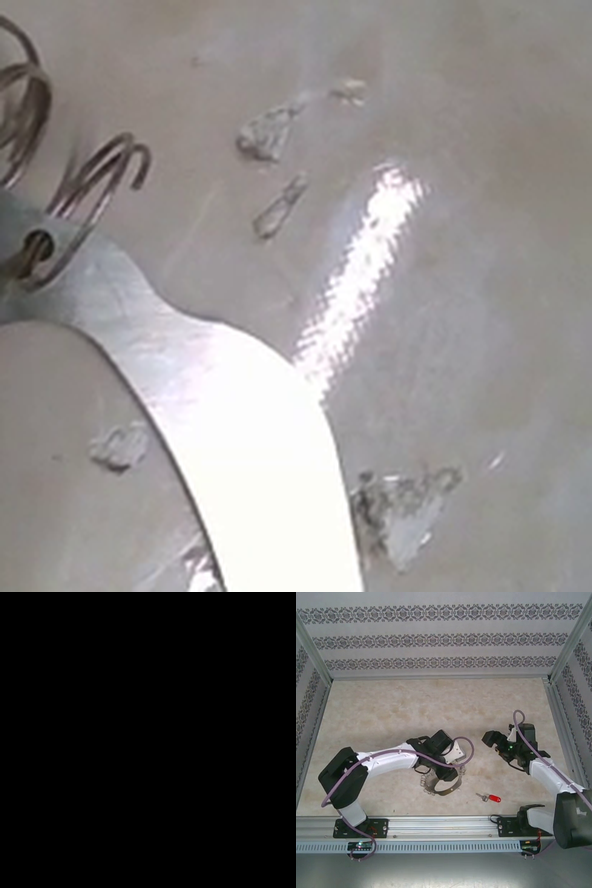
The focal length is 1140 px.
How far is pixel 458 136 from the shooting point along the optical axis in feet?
0.560

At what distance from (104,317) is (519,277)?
0.206 feet

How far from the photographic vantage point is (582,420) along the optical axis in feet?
0.586

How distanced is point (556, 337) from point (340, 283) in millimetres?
36

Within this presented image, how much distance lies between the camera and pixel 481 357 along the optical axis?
0.564ft

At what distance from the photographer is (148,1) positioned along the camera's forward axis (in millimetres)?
152

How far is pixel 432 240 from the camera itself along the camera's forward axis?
169 millimetres

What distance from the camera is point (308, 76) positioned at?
6.35 inches

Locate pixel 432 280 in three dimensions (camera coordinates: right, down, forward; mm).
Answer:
(19, -2, 169)

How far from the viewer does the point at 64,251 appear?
5.80 inches

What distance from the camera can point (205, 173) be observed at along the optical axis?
0.509ft

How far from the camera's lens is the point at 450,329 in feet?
0.558

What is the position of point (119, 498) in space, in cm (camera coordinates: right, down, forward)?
(-2.4, 2.7, 15.0)

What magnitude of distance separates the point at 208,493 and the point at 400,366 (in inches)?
1.32

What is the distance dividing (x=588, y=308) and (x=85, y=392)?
7.8 centimetres

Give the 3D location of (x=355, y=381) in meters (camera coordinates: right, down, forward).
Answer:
(0.008, 0.012, 0.164)
